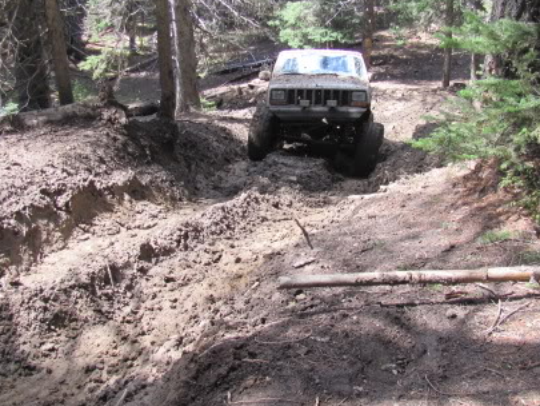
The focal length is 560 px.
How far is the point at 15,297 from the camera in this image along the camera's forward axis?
6444mm

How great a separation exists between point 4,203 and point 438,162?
25.1 feet

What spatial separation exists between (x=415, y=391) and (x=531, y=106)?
9.81 feet

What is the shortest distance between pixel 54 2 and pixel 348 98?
20.7 feet

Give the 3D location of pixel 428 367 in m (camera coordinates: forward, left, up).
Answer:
(4.09, -1.15, -1.19)

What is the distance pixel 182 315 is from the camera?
6209 millimetres

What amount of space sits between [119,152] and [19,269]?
305 cm

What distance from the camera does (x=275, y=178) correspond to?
10241mm

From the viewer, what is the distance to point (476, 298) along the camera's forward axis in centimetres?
484

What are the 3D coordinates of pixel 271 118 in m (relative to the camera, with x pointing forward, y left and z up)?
(10.75, -0.03, 1.63)

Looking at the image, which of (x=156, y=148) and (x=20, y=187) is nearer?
(x=20, y=187)

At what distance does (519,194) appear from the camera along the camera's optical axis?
21.4 ft

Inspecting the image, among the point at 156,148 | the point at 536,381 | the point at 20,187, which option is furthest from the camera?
the point at 156,148

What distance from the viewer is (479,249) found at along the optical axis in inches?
223

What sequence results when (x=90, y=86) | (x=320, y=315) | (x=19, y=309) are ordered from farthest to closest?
(x=90, y=86)
(x=19, y=309)
(x=320, y=315)

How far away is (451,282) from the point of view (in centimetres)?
485

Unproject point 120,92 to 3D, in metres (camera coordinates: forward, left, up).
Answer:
(29.01, 7.76, 5.73)

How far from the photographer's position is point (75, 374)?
5.70 m

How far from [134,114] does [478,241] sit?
8318 mm

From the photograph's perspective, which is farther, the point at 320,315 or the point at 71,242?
the point at 71,242

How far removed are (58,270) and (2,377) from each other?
1.56 meters

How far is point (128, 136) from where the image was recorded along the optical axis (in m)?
9.97

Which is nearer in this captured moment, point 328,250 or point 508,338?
point 508,338
